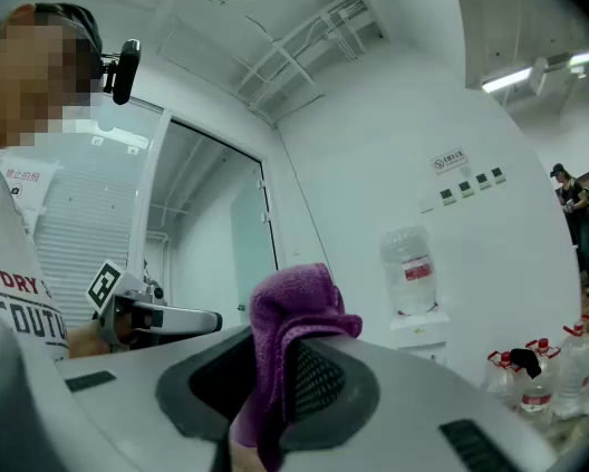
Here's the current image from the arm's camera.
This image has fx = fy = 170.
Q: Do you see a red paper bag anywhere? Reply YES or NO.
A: NO
